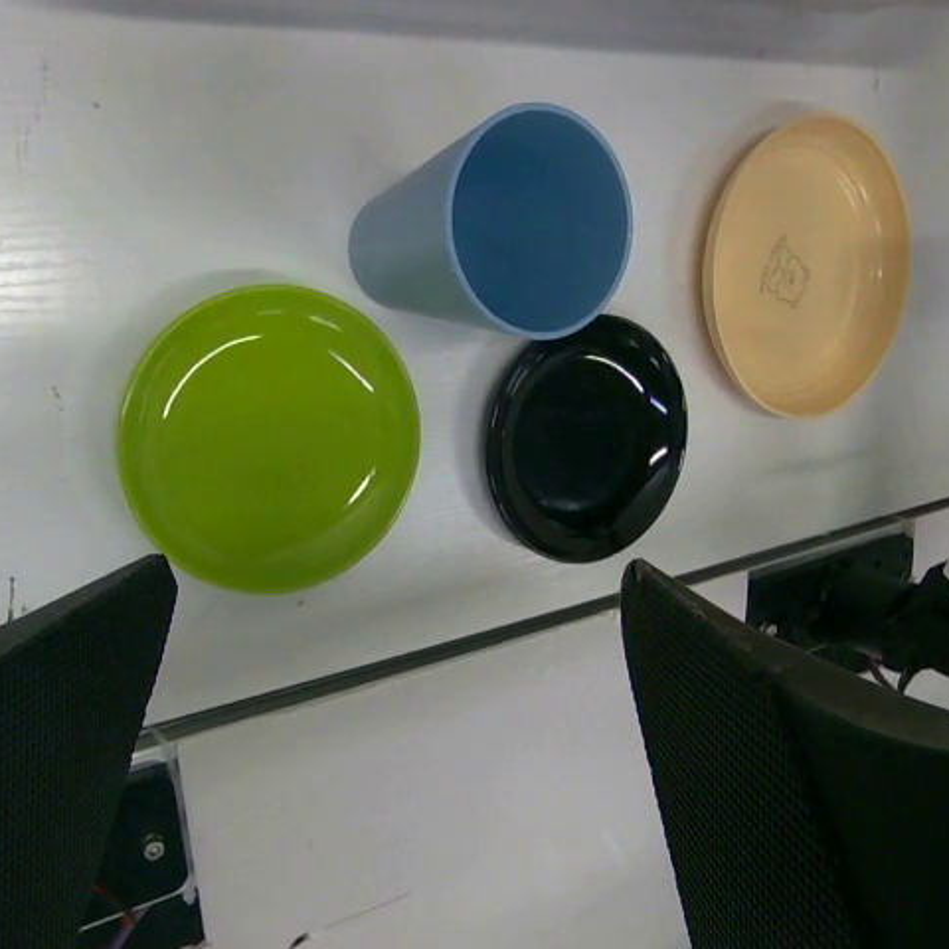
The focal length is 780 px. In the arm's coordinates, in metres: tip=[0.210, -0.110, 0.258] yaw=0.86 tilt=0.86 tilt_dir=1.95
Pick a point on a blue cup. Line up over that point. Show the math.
Blue cup: at (513, 220)
Going straight down, the gripper lands at: (167, 448)
Error right in the image ≈ 0.149 m
Error up in the image ≈ 0.106 m
Image right, in the arm's axes = (cos(yaw), sin(yaw)) = (cos(0.86), sin(0.86)) = (0.652, 0.758)
Image up, in the arm's axes = (-sin(yaw), cos(yaw)) = (-0.758, 0.652)
Move = error right × image right + error up × image up = 0.149 × (0.652, 0.758) + 0.106 × (-0.758, 0.652) = (0.017, 0.182) m
Goal = tip + move = (0.210, -0.110) + (0.017, 0.182) = (0.227, 0.072) m
Distance to move = √(0.017² + 0.182²) = 0.183 m
Lined up already (within 0.02 m)? 0.183 ≥ 0.02, so no
